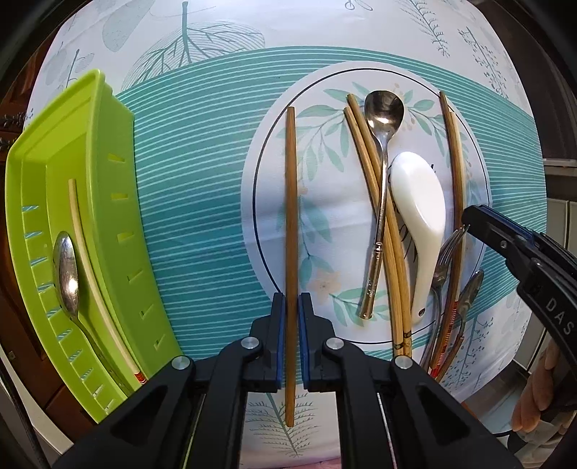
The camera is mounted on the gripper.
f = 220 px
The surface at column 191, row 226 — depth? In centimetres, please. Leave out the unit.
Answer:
11.6
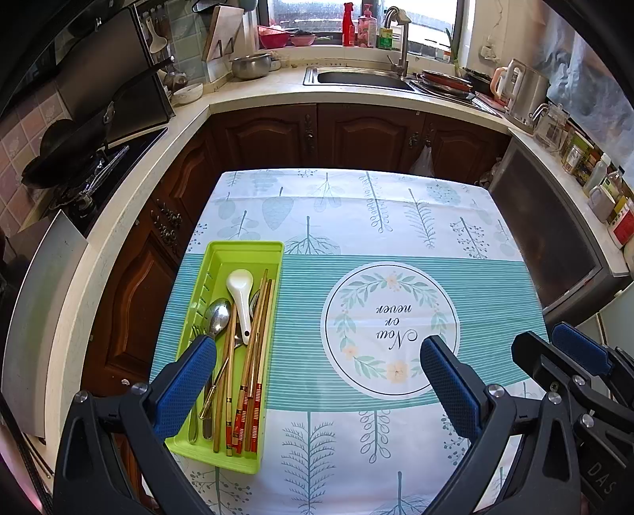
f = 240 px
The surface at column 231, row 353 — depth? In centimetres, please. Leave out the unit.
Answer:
28.6
